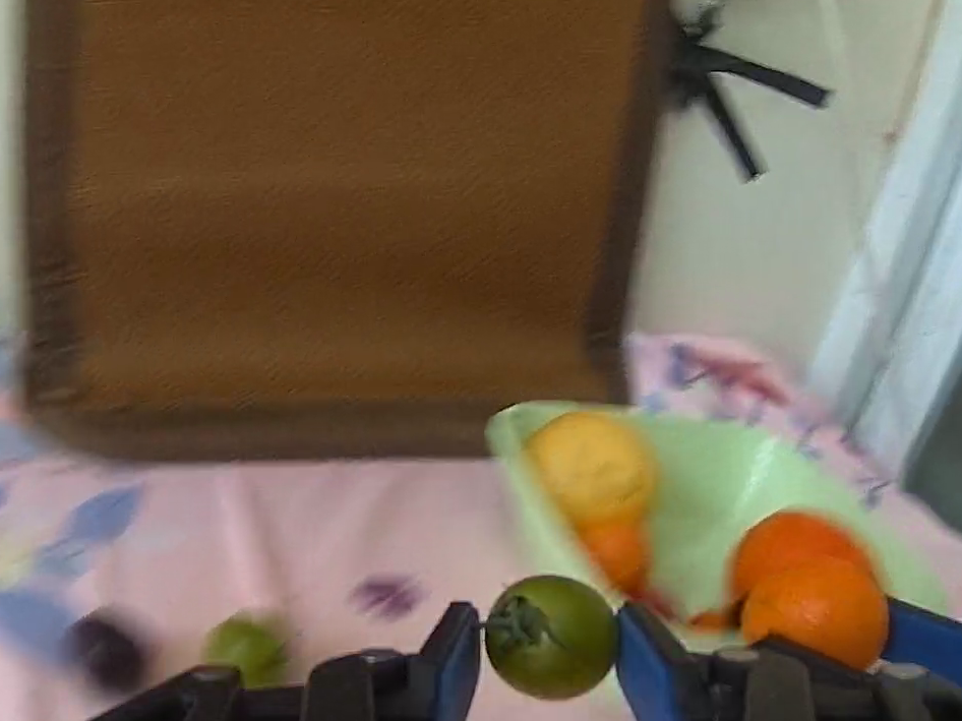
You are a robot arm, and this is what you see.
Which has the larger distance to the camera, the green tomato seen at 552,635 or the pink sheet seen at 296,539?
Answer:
Farther: the pink sheet
